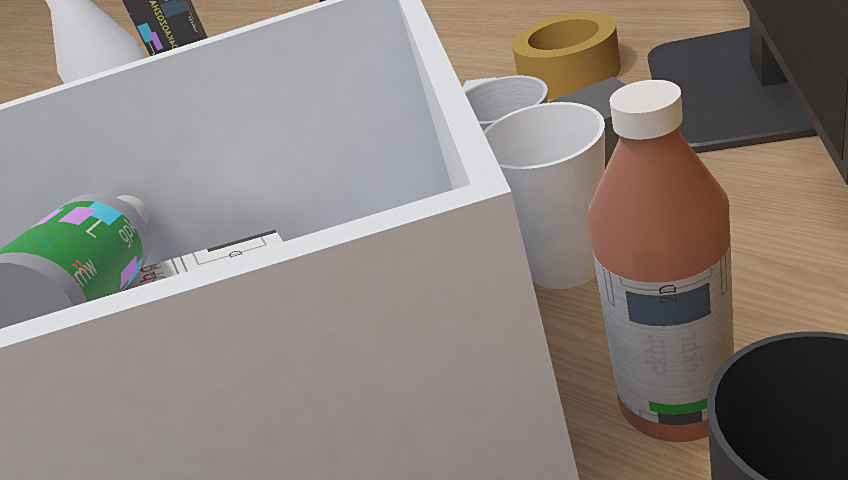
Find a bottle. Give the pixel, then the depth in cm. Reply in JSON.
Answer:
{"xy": [73, 256], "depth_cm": 39.5}

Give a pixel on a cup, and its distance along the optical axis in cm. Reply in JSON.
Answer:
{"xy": [552, 185], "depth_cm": 46.9}

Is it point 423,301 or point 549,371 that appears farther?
point 549,371

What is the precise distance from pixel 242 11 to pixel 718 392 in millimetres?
1302

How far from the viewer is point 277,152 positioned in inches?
21.41

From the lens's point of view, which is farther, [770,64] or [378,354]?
[770,64]

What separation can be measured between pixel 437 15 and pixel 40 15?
1.349 meters

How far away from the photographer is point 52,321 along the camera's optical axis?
0.858ft

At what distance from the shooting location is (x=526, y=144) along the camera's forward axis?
0.539 m

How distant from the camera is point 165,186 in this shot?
0.547 m

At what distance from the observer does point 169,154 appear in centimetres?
53.3

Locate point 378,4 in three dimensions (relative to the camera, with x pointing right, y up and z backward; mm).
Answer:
(-31, 159, -494)

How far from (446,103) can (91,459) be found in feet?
0.680

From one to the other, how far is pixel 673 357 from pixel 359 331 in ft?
0.588

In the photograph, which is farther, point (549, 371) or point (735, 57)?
point (735, 57)

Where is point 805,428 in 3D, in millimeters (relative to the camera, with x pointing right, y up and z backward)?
(177, -87, -339)

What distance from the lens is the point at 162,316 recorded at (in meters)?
0.259

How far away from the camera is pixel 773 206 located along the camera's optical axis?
54.5 cm

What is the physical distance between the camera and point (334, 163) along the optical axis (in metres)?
0.555
